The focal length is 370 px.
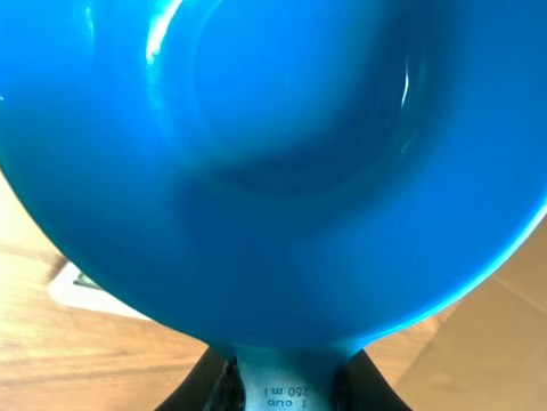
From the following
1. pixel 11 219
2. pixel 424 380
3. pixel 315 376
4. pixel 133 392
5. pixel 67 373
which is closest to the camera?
pixel 315 376

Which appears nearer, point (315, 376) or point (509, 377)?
point (315, 376)

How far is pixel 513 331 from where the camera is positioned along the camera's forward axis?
0.802 metres

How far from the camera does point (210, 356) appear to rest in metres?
0.073

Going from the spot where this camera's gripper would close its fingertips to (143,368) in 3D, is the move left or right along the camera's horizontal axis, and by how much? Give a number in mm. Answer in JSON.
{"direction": "left", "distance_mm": 149}

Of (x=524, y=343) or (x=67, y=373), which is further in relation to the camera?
(x=524, y=343)

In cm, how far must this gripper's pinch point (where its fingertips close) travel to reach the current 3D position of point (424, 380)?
96.2

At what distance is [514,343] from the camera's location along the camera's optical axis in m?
0.793

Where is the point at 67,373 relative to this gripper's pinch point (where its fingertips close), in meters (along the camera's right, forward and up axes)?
(-0.203, 0.272, -0.129)

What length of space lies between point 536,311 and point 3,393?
939 millimetres

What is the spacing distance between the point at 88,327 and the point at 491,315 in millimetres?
854

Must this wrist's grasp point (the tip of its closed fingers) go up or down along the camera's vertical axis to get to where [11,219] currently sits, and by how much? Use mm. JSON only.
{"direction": "up", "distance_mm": 24}

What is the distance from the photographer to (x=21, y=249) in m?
0.288

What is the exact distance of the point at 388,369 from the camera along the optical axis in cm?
83.3

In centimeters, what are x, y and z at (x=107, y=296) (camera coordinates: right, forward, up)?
(-14.3, 32.8, -7.8)

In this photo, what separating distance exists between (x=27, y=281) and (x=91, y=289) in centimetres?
4.6

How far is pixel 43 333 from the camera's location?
333 mm

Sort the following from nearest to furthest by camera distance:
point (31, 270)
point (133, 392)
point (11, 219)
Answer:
point (11, 219)
point (31, 270)
point (133, 392)

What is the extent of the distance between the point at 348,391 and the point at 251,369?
2.1 centimetres

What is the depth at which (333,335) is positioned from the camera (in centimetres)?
7.5

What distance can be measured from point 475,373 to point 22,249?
0.918 m

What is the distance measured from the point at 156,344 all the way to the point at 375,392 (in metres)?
0.399

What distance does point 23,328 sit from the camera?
0.320 meters

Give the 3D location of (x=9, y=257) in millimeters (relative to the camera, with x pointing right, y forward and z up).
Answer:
(-197, 286, -39)

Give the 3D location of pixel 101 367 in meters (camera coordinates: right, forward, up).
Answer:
(-0.175, 0.387, -0.165)

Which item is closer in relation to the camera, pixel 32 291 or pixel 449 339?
pixel 32 291

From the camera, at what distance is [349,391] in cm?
6.2
